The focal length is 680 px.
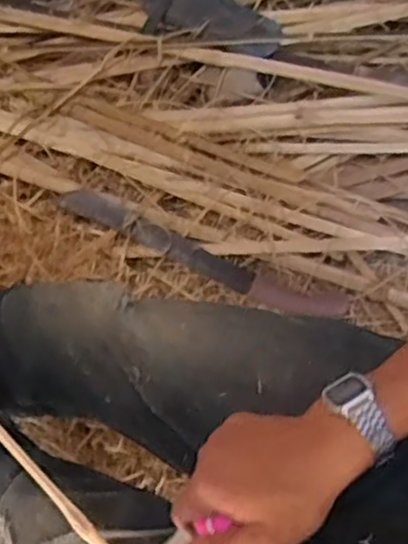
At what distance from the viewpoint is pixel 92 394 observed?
24.66 inches

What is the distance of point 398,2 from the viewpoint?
1.085m

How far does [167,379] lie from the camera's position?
1.925 feet

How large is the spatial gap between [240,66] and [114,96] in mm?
193

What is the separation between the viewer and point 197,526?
0.469 metres

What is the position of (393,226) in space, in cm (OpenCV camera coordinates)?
(26.1, -6.3, 92.5)

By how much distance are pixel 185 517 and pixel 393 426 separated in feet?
0.513

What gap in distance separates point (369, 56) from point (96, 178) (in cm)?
47.7

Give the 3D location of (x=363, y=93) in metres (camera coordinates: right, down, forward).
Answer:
(0.235, -0.264, 0.989)

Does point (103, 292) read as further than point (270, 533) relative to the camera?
Yes

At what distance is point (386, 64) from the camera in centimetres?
106.5

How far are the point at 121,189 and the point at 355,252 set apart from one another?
32.9cm

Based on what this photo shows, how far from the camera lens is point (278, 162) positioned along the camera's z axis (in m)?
0.979

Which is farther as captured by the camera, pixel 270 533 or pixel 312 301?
pixel 312 301

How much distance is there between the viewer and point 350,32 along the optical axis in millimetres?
1052

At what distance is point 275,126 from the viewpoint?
0.989 m

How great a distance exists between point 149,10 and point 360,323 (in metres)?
0.580

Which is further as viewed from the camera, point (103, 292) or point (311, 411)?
point (103, 292)

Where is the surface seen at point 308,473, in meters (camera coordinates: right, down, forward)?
(0.069, 0.132, 0.445)

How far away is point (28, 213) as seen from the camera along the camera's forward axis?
910mm

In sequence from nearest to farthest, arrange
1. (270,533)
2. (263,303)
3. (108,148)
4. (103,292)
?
(270,533) < (103,292) < (263,303) < (108,148)

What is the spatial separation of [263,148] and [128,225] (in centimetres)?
23.8

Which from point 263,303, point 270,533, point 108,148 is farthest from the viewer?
point 108,148
